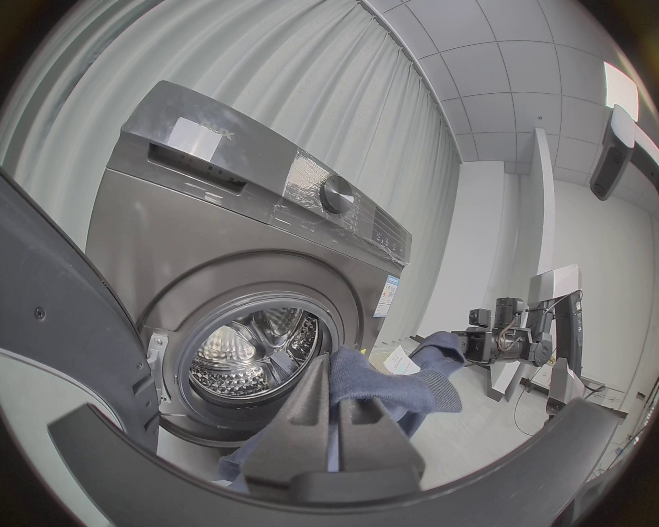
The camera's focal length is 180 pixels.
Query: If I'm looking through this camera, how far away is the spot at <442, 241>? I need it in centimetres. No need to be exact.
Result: The camera is 210 cm from the spot at <442, 241>.
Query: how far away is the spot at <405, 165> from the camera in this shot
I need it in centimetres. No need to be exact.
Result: That's 129 cm.
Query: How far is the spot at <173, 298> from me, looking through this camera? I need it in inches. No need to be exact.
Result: Roughly 7 in from the viewpoint.
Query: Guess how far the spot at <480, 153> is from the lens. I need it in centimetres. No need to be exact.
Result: Its depth is about 196 cm.
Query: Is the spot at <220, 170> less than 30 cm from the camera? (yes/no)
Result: Yes
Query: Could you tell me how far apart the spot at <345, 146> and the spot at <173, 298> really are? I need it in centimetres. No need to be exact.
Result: They're about 107 cm apart.
